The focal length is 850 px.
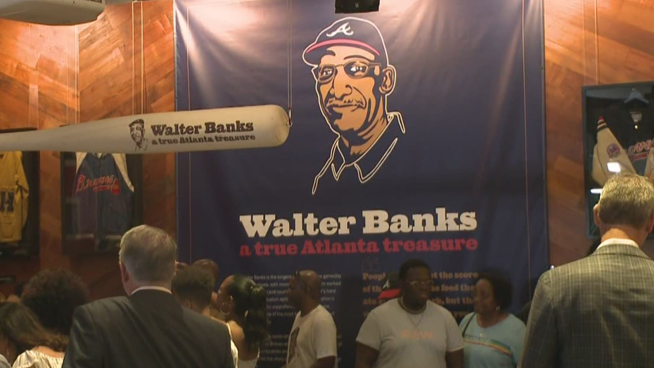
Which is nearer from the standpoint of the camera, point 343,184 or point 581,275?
point 581,275

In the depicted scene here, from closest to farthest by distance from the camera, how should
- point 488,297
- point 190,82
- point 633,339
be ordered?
point 633,339 < point 488,297 < point 190,82

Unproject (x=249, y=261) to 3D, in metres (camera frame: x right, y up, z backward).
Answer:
(-0.57, -0.57, -6.22)

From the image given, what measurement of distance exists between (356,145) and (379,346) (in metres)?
1.46

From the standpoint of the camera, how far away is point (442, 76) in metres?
5.87

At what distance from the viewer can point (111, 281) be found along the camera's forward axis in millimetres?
6577

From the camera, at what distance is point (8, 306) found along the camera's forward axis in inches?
139

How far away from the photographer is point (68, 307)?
11.7ft

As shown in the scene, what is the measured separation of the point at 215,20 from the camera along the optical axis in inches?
251

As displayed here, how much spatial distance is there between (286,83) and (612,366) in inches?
158

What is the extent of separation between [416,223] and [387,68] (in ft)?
3.65

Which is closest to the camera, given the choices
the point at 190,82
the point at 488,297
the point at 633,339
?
the point at 633,339

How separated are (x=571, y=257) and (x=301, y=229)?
6.15 ft

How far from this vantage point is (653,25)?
5.48 metres

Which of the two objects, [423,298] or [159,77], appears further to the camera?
[159,77]

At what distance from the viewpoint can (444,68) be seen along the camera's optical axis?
586 cm

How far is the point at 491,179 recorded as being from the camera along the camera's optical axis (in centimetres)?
568

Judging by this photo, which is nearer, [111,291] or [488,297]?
[488,297]

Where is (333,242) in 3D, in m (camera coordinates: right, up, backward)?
(0.05, -0.42, -6.04)

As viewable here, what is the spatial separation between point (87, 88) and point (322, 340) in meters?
2.88

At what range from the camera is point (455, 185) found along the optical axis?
5.77 meters

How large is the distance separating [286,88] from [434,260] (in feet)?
5.43

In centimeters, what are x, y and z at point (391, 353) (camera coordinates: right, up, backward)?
(40, -107, -534)
